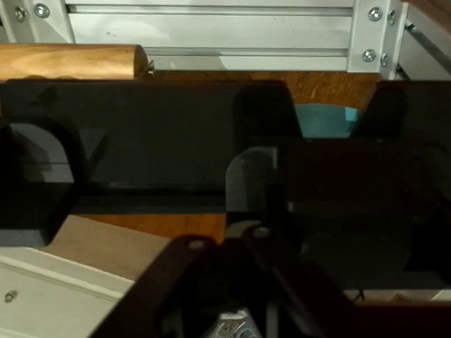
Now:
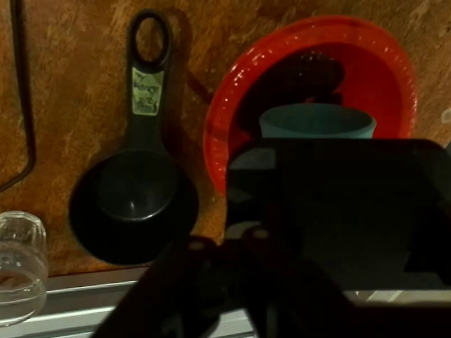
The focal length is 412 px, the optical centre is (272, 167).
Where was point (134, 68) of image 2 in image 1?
out of view
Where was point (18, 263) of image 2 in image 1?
out of view
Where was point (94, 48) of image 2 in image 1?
out of view
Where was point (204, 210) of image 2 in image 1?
out of view
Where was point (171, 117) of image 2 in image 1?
out of view
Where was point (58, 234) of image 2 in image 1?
out of view
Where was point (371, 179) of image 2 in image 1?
moved
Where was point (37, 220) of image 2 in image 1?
out of view
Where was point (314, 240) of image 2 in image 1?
moved
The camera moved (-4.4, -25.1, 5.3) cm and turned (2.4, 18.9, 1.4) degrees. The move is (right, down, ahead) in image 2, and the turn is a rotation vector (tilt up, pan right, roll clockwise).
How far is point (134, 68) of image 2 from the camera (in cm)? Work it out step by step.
Same point in image 1: out of view, so can't triangulate
Depth ≈ 22.2 cm
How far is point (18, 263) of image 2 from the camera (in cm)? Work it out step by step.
Same point in image 1: out of view, so can't triangulate
Depth ≈ 25.0 cm
